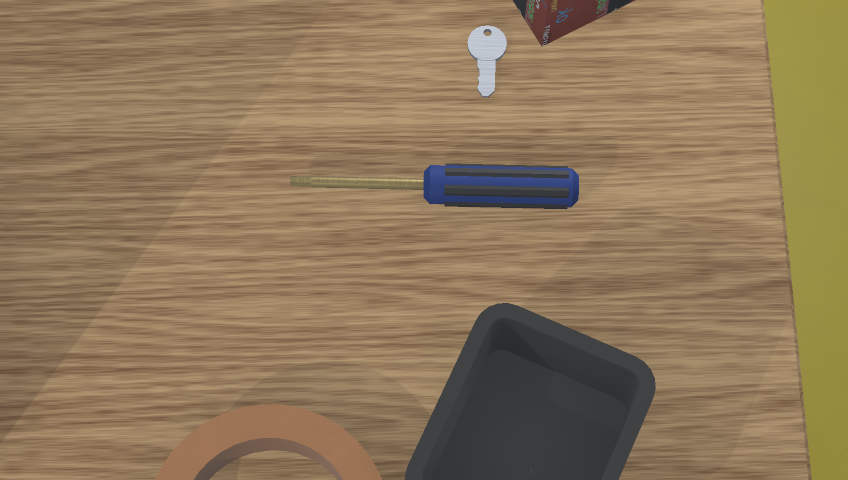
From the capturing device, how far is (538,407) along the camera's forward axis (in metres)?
0.799

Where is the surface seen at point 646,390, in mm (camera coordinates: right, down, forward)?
(95, 64, 752)

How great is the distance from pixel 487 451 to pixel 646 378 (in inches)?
3.35

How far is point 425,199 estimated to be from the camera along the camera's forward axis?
32.62 inches

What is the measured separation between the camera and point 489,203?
82.5 centimetres

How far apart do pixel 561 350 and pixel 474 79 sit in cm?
15.8

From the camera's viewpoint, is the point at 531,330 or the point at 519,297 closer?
the point at 531,330

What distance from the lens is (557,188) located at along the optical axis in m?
0.820

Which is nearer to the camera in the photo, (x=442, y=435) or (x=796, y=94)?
(x=442, y=435)

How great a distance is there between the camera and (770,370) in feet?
2.652

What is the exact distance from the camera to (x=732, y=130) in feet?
2.788

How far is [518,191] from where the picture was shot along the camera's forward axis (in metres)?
0.819

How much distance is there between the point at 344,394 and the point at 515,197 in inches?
4.78

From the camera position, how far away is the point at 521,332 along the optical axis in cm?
77.4

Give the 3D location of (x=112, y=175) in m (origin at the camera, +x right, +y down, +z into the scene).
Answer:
(-0.149, -0.031, 0.843)

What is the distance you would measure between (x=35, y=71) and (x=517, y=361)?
0.277 metres

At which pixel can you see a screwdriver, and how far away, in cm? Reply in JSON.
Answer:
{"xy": [474, 185], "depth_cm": 82.0}

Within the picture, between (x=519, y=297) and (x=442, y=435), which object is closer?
(x=442, y=435)
